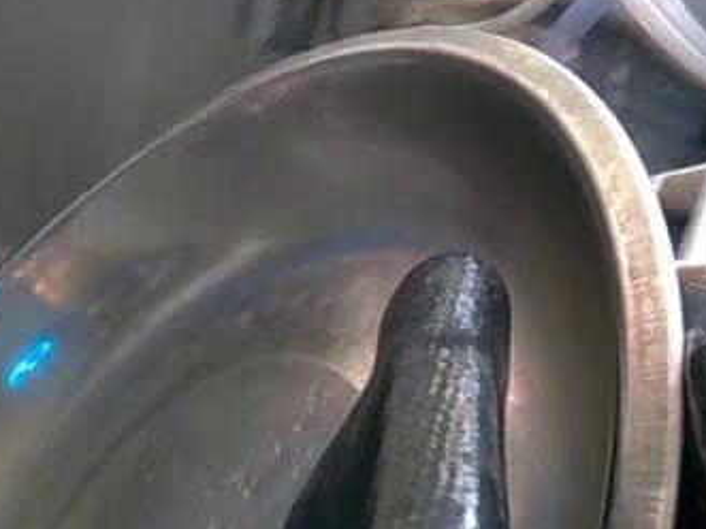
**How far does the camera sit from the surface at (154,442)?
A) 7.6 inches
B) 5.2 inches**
A)

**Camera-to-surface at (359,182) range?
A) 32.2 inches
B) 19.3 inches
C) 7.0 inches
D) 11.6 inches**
C)

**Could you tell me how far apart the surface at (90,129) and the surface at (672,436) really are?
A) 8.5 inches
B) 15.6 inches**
B)

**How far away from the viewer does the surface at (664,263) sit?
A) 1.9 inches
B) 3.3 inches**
B)

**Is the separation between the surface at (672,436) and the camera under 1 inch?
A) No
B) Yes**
A)

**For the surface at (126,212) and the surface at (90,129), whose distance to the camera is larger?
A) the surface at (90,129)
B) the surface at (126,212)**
A)

